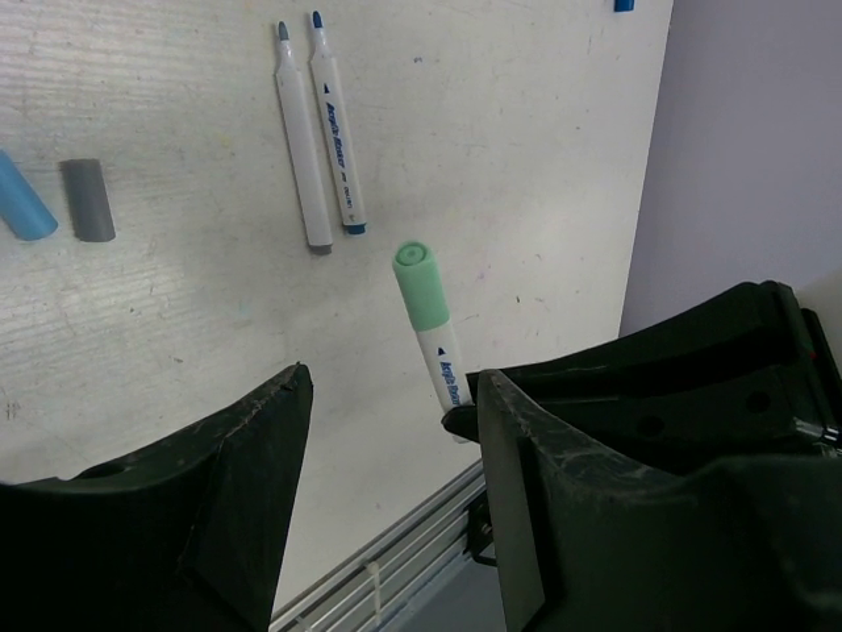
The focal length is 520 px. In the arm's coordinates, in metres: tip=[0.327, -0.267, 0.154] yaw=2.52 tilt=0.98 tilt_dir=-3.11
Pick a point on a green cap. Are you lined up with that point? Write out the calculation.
Green cap: at (413, 263)
Where the gripper would land if lowered vertically: (171, 289)
Error right in the image ≈ 0.010 m
Error up in the image ≈ 0.032 m
Image right, in the arm's axes = (cos(yaw), sin(yaw)) = (cos(2.52), sin(2.52)) = (-0.813, 0.582)
Image up, in the arm's axes = (-sin(yaw), cos(yaw)) = (-0.582, -0.813)
Move = error right × image right + error up × image up = 0.010 × (-0.813, 0.582) + 0.032 × (-0.582, -0.813) = (-0.027, -0.020) m
New position = tip + move = (0.327, -0.267) + (-0.027, -0.020) = (0.300, -0.287) m
Length of the move = √((-0.027)² + (-0.020)²) = 0.034 m
Lined up (within 0.02 m)? 0.034 ≥ 0.02, so no
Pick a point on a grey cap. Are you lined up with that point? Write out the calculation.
Grey cap: at (83, 174)
Where the gripper would land if lowered vertically: (171, 289)
Error right in the image ≈ -0.029 m
Error up in the image ≈ 0.053 m
Image right, in the arm's axes = (cos(yaw), sin(yaw)) = (cos(2.52), sin(2.52)) = (-0.813, 0.582)
Image up, in the arm's axes = (-sin(yaw), cos(yaw)) = (-0.582, -0.813)
Move = error right × image right + error up × image up = -0.029 × (-0.813, 0.582) + 0.053 × (-0.582, -0.813) = (-0.007, -0.060) m
New position = tip + move = (0.327, -0.267) + (-0.007, -0.060) = (0.320, -0.327) m
Length of the move = √((-0.007)² + (-0.060)²) = 0.060 m
Lined up (within 0.02 m)? 0.060 ≥ 0.02, so no
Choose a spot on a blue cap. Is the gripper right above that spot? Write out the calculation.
Blue cap: at (24, 211)
Where the gripper would land if lowered vertically: (171, 289)
Error right in the image ≈ -0.050 m
Error up in the image ≈ 0.042 m
Image right, in the arm's axes = (cos(yaw), sin(yaw)) = (cos(2.52), sin(2.52)) = (-0.813, 0.582)
Image up, in the arm's axes = (-sin(yaw), cos(yaw)) = (-0.582, -0.813)
Move = error right × image right + error up × image up = -0.050 × (-0.813, 0.582) + 0.042 × (-0.582, -0.813) = (0.016, -0.063) m
New position = tip + move = (0.327, -0.267) + (0.016, -0.063) = (0.343, -0.330) m
Length of the move = √(0.016² + (-0.063)²) = 0.065 m
Lined up (within 0.02 m)? 0.065 ≥ 0.02, so no
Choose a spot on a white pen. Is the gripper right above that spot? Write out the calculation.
White pen: at (322, 62)
Where the gripper would land if lowered vertically: (171, 289)
Error right in the image ≈ 0.084 m
Error up in the image ≈ 0.099 m
Image right, in the arm's axes = (cos(yaw), sin(yaw)) = (cos(2.52), sin(2.52)) = (-0.813, 0.582)
Image up, in the arm's axes = (-sin(yaw), cos(yaw)) = (-0.582, -0.813)
Move = error right × image right + error up × image up = 0.084 × (-0.813, 0.582) + 0.099 × (-0.582, -0.813) = (-0.126, -0.032) m
New position = tip + move = (0.327, -0.267) + (-0.126, -0.032) = (0.201, -0.299) m
Length of the move = √((-0.126)² + (-0.032)²) = 0.130 m
Lined up (within 0.02 m)? 0.130 ≥ 0.02, so no
